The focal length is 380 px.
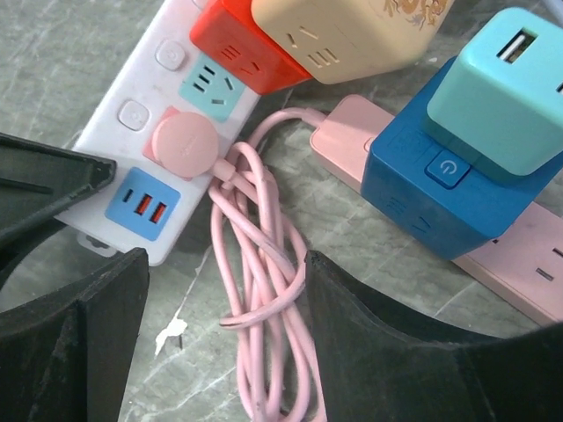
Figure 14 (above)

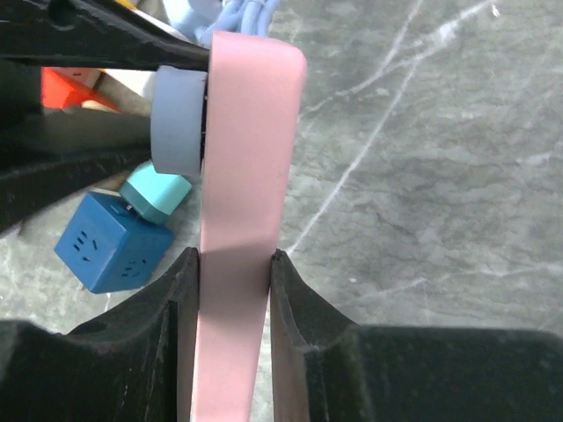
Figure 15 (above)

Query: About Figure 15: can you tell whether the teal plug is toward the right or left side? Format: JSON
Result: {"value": "left"}
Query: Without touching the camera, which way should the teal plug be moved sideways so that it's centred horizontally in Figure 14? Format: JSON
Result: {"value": "left"}
